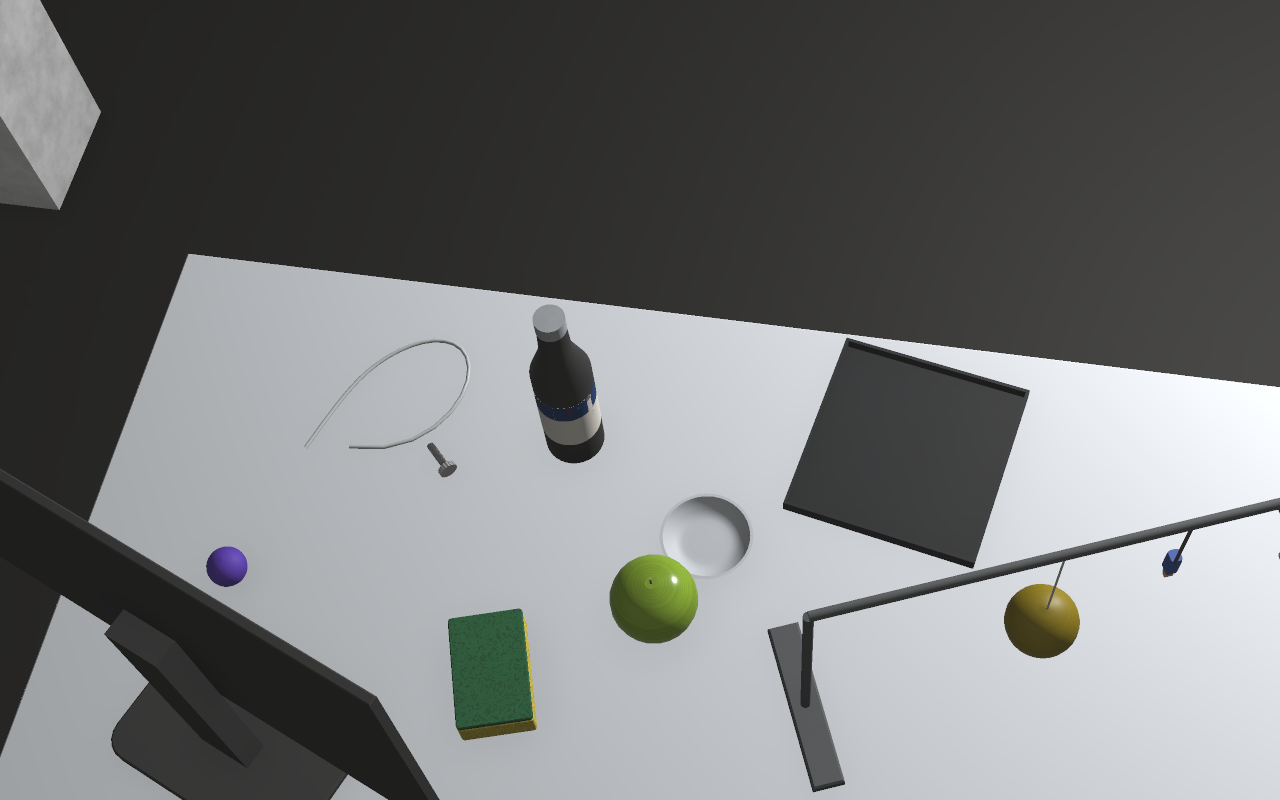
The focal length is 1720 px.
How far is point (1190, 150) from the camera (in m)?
2.983
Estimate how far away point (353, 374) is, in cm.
181.9
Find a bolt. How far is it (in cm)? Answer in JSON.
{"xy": [444, 464], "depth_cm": 173.7}
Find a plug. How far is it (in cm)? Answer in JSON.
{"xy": [1170, 564], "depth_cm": 149.8}
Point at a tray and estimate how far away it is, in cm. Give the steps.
Pixel: (907, 452)
Endpoints: (815, 421), (1001, 479)
Apparent size = √((1001 − 815)² + (479 − 421)²) = 195 px
Actual size ≈ 19.4 cm
Depth = focal length × actual size ÷ apparent size = 1720 × 19.4 ÷ 195 = 171.1 cm
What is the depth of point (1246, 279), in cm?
284.9
